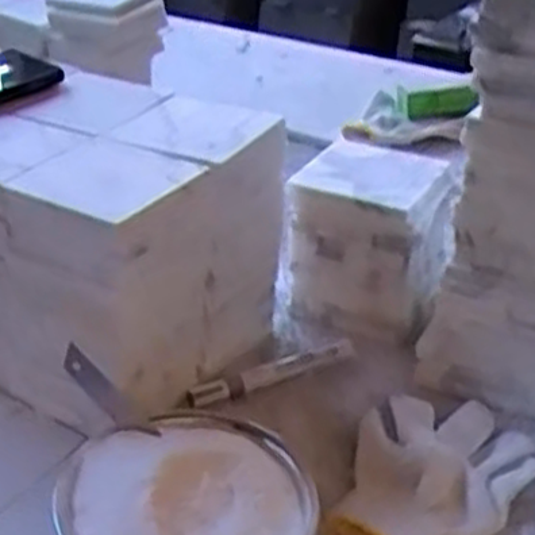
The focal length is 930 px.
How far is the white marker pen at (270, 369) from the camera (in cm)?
71.1
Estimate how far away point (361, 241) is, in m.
0.71
